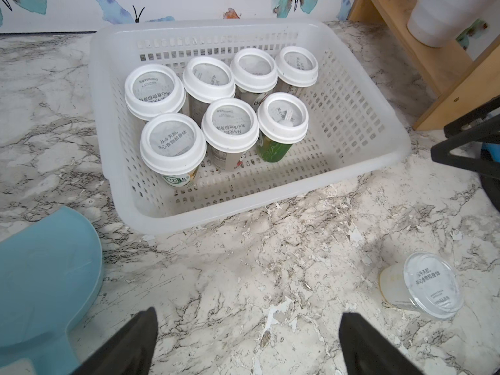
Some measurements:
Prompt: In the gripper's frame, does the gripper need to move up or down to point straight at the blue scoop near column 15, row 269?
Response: Down.

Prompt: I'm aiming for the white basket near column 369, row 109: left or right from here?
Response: Right.

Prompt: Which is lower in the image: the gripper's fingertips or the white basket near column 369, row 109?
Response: The gripper's fingertips.

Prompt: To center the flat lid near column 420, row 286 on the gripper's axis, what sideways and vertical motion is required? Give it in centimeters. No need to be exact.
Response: 20 cm to the right; 12 cm down.

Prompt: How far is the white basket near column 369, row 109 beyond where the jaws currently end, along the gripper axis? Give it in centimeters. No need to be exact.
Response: 25 cm.

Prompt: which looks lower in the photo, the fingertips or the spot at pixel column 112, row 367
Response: The spot at pixel column 112, row 367.

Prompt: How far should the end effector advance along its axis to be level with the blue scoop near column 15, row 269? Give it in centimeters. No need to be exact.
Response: 12 cm.

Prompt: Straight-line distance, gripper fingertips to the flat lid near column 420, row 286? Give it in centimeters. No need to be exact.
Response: 27 cm.

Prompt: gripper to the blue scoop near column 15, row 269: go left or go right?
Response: Left.

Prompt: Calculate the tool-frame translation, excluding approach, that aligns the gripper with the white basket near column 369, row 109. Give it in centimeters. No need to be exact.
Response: 17 cm to the right; 5 cm up.

